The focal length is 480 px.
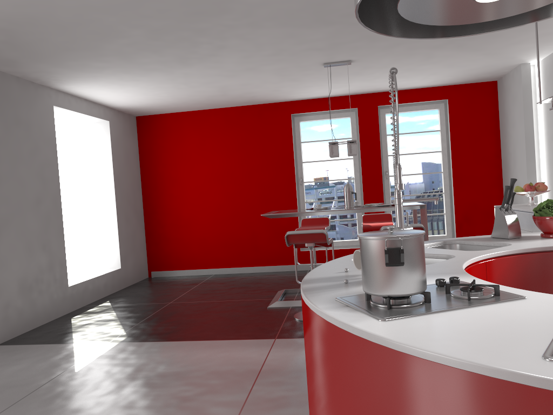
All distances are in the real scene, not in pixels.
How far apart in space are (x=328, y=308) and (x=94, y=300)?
213 inches

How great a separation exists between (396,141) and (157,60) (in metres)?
3.05

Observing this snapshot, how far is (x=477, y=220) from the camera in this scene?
697cm

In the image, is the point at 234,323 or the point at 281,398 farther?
the point at 234,323

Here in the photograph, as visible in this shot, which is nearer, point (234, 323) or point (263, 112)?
point (234, 323)

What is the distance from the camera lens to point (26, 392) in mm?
3229

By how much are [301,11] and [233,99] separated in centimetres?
330

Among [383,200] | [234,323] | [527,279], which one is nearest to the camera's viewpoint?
[527,279]

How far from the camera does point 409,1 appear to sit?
1.15 meters

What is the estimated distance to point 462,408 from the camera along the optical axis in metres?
0.92

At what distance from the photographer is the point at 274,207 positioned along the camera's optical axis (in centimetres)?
741

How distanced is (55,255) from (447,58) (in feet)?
16.2

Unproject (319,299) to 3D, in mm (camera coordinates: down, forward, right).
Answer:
(286, 1488, 135)

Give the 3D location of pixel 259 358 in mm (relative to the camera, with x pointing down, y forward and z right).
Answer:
(1124, 3565, -127)

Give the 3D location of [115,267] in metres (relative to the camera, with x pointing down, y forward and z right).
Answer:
(0.86, 6.87, -2.31)

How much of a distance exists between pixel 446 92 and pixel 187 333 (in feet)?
16.6

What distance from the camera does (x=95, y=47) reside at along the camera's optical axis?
4.19m

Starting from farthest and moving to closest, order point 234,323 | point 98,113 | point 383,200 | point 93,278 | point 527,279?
point 383,200, point 98,113, point 93,278, point 234,323, point 527,279

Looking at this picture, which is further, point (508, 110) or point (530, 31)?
point (508, 110)

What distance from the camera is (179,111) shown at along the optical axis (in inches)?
295

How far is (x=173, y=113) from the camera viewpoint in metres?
7.58

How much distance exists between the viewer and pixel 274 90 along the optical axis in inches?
255

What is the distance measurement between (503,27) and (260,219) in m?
6.16
